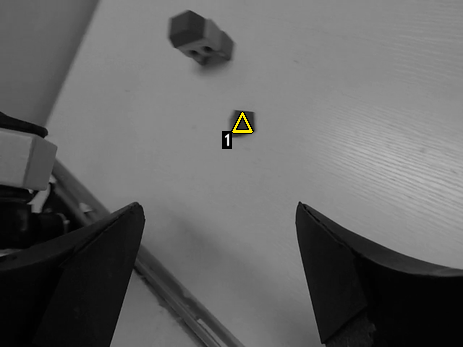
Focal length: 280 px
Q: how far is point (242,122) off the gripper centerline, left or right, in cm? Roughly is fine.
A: Right by 2 cm.
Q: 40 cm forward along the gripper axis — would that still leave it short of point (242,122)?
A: No.
